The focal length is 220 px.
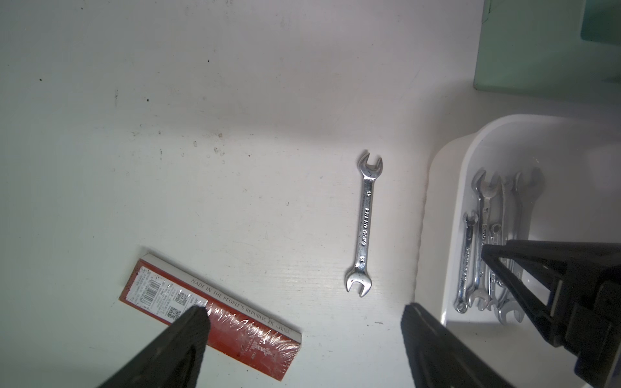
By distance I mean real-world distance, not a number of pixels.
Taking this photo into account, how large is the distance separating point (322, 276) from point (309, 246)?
0.037m

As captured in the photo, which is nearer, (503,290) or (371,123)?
(371,123)

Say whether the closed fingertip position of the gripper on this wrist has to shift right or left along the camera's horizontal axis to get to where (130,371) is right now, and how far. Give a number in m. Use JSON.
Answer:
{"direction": "left", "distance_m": 0.050}

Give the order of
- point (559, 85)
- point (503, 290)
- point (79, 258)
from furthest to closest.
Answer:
point (503, 290), point (79, 258), point (559, 85)

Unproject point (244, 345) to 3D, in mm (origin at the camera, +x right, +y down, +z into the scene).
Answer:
(-69, 156, 234)

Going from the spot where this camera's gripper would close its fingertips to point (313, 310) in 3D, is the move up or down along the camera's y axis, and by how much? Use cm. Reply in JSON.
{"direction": "down", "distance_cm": 7.9}

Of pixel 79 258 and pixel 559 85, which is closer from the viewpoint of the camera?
pixel 559 85

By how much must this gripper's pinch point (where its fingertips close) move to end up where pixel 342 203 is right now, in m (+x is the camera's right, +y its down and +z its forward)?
(0.039, -0.037, 0.148)

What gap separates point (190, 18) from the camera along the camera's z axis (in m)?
0.219

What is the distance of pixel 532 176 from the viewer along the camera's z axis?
0.811 ft

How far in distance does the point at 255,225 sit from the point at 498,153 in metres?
0.282

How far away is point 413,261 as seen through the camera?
0.254 m

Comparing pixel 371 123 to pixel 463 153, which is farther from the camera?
pixel 371 123

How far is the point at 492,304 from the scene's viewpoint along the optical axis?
25.8cm

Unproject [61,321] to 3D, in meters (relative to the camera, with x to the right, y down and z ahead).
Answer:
(-0.271, 0.134, 0.238)

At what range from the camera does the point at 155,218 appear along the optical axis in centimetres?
23.4

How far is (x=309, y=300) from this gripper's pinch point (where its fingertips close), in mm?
170

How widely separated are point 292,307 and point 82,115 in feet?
0.958

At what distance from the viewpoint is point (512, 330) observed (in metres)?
0.261

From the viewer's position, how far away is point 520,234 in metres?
0.253

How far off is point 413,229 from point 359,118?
133 mm

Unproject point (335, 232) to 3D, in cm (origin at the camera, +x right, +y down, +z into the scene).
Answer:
(3.1, 4.3, 24.5)

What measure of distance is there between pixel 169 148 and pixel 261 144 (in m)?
0.097

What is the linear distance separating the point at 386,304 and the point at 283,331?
122 millimetres

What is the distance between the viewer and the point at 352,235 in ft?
0.810

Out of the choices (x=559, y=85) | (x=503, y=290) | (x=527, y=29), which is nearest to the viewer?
(x=527, y=29)

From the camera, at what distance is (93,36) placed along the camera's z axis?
8.48 inches
